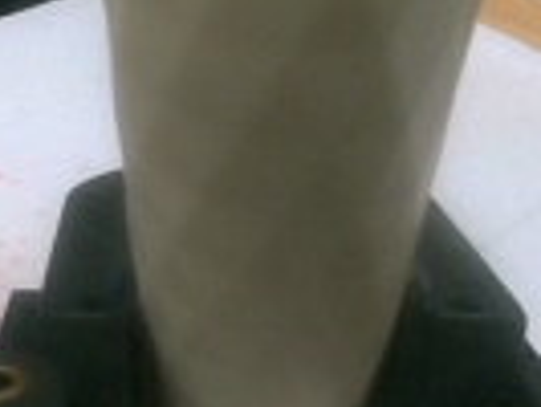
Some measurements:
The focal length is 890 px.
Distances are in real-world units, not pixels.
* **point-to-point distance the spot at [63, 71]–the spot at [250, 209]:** 38 cm
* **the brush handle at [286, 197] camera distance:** 6 cm
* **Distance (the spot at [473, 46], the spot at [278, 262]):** 42 cm
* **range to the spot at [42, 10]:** 47 cm
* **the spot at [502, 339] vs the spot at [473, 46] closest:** the spot at [502, 339]
